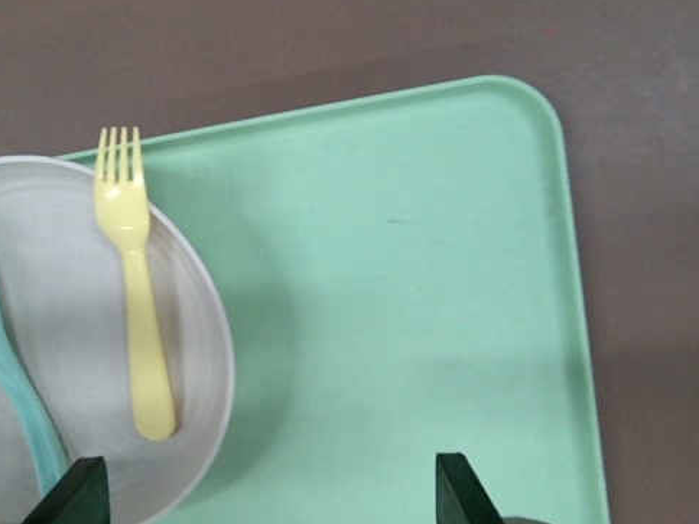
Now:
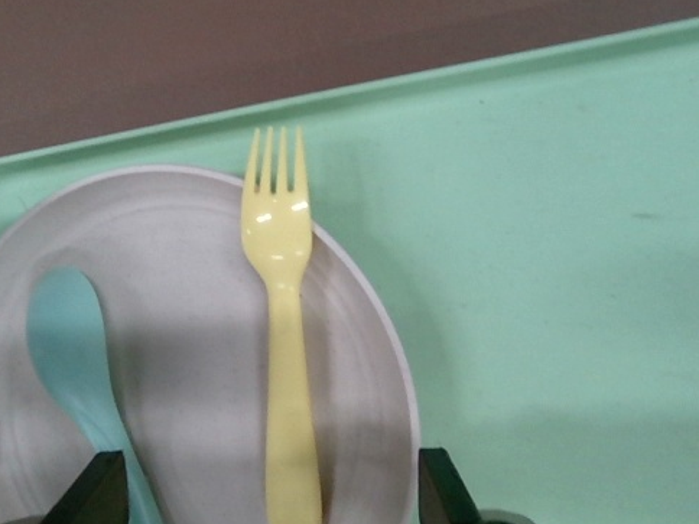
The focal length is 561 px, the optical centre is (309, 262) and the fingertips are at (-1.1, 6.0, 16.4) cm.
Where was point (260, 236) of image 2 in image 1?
[110, 212]
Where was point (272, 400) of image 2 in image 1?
[131, 337]
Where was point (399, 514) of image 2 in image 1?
[221, 414]
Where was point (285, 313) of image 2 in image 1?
[135, 272]
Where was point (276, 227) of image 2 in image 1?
[122, 206]
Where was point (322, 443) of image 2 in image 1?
[173, 367]
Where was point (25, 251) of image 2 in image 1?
out of view
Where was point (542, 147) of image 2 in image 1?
[327, 172]
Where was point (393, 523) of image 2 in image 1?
[218, 421]
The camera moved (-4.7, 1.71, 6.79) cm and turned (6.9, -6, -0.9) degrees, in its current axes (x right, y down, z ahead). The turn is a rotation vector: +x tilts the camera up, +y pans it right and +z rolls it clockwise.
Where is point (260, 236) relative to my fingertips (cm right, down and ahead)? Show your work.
In image 1: (110, 212)
Lens distortion: small
With the camera's turn undone = (110, 212) rotated by (-6.9, 6, 0.9) degrees = (175, 278)
Disparity in x = 175 - 260 = -85 px
Pixels from centre = 175 - 309 = -134 px
Depth = (focal length · move right - pixels from centre · move ahead) / disparity = (561 · (-4.7) - (-134) · 6.79) / (-85) = (-2636.7 - (-909.86)) / (-85) = -1726.84 / (-85) = 20.3 cm
Right of the camera = (x - centre x) · depth / focal length = (260 - 309) · 20.3 / 561 = -1.8 cm
Down from the camera = (y - centre y) · depth / focal length = (236 - 262) · 20.3 / 561 = -0.9 cm
Offset = (right, down, depth) - fingertips = (-1.8, -0.9, 20.3) - (-1.1, 6.0, 16.4) = (-0.7, -6.9, 3.9) cm
Between the fingers? no
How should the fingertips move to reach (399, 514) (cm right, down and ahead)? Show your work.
In image 1: (221, 414)
Lens distortion: small
With the camera's turn undone = (221, 414) rotated by (-6.9, 6, 0.9) degrees = (275, 486)
Disparity in x = 275 - 399 = -124 px
Pixels from centre = 275 - 309 = -34 px
Depth = (focal length · move right - pixels from centre · move ahead) / disparity = (561 · (-4.7) - (-34) · 6.79) / (-124) = (-2636.7 - (-230.86)) / (-124) = -2405.84 / (-124) = 19.4 cm
Right of the camera = (x - centre x) · depth / focal length = (399 - 309) · 19.4 / 561 = 3.1 cm
Down from the camera = (y - centre y) · depth / focal length = (514 - 262) · 19.4 / 561 = 8.7 cm
Offset = (right, down, depth) - fingertips = (3.1, 8.7, 19.4) - (-1.1, 6.0, 16.4) = (4.2, 2.7, 3.0) cm
Between the fingers? no
